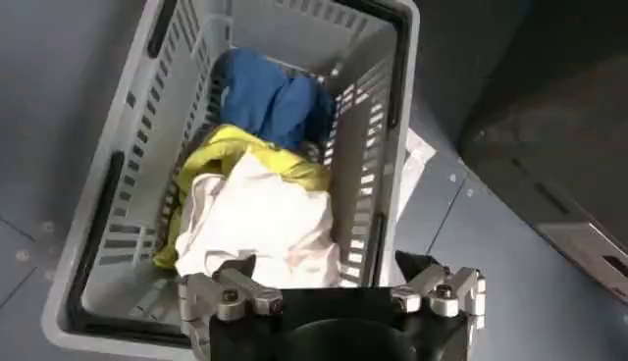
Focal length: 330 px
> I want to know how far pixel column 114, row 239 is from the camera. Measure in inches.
12.9 inches.
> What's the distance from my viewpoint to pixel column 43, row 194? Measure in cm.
47.4 centimeters.
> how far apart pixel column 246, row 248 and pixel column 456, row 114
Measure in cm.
54.7 centimeters.
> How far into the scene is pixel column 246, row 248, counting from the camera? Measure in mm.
393 millimeters.
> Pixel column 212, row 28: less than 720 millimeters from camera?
Yes.
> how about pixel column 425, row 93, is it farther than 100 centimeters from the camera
No.
